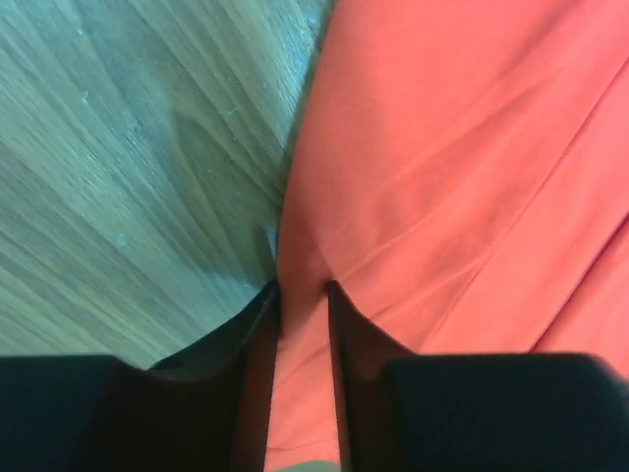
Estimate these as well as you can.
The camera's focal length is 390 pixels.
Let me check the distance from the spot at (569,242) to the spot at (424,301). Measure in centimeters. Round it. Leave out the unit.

7

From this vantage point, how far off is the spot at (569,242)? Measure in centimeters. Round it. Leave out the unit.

17

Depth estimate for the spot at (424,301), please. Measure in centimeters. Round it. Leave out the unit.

17

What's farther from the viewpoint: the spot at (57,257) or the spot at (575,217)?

spot at (575,217)

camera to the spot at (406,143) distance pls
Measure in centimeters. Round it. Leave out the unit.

13

